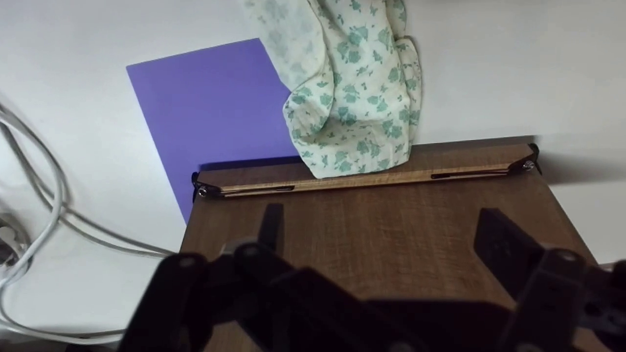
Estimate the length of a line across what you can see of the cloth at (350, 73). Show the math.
Real size ≈ 14.0 cm
Opposite edges: (290, 90), (417, 56)
Size in pixels = √((417 − 290)² + (90 − 56)²) = 131 px
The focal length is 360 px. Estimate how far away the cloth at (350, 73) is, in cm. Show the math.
Distance = focal length × real size / size in pixels = 360 × 14.0 / 131 = 38.5 cm
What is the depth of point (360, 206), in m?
0.394
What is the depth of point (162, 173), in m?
0.460
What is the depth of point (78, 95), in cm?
42.3
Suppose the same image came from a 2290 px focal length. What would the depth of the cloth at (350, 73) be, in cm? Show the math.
Distance = focal length × real size / size in pixels = 2290 × 14.0 / 131 = 244.7 cm
